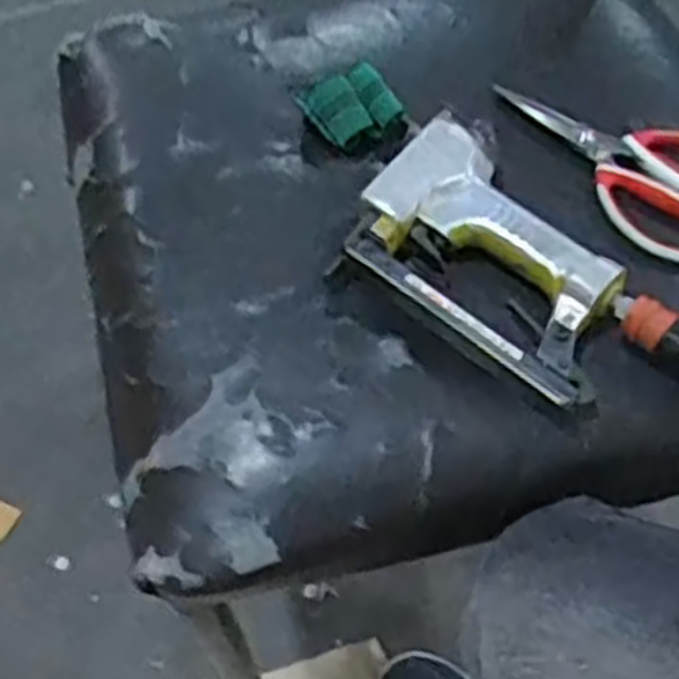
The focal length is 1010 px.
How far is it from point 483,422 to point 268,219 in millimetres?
198

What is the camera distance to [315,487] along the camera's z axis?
592 millimetres

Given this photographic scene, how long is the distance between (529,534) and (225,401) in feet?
0.68

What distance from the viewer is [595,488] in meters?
0.60

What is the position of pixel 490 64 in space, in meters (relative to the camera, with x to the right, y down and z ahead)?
(0.114, -0.207, 0.762)

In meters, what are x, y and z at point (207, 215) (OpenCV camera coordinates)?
(-0.085, -0.081, 0.687)

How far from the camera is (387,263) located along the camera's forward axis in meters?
0.63

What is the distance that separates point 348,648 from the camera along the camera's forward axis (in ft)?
3.20

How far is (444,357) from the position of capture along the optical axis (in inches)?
24.22

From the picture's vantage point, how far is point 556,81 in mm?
771

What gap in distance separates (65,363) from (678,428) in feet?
2.45

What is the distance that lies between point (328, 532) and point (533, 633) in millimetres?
153

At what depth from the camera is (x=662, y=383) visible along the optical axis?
597mm

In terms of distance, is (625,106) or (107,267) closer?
(107,267)

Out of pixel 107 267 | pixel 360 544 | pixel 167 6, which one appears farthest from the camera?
pixel 167 6

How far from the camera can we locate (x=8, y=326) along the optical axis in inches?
46.75

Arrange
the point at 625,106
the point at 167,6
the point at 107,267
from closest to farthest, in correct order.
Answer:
the point at 107,267 < the point at 625,106 < the point at 167,6

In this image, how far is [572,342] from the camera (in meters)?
0.59

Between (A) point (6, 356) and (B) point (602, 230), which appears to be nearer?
(B) point (602, 230)

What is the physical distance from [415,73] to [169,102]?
181 mm

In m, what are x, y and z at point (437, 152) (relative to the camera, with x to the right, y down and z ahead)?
(0.064, -0.121, 0.654)

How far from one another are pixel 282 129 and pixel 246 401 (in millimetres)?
205

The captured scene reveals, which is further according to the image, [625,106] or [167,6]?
[167,6]
